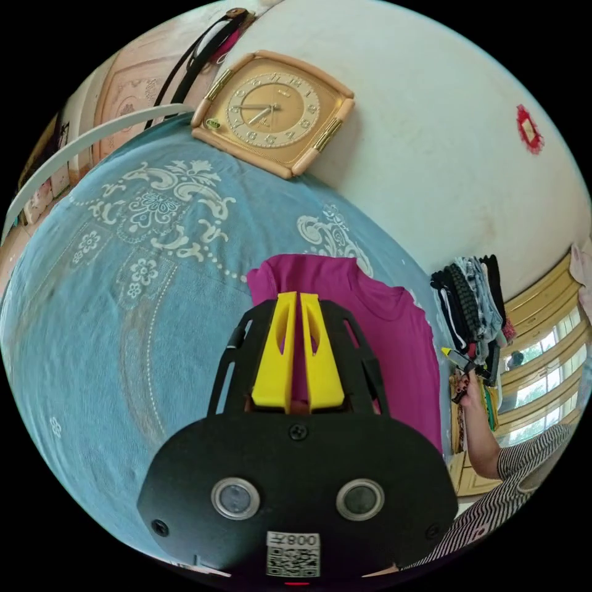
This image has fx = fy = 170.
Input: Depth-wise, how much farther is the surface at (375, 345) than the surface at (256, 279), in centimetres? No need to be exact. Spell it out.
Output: eleven centimetres
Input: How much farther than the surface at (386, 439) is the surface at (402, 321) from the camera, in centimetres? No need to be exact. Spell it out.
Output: forty-three centimetres
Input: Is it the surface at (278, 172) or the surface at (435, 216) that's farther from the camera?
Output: the surface at (435, 216)
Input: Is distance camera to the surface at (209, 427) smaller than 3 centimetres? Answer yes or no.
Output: no
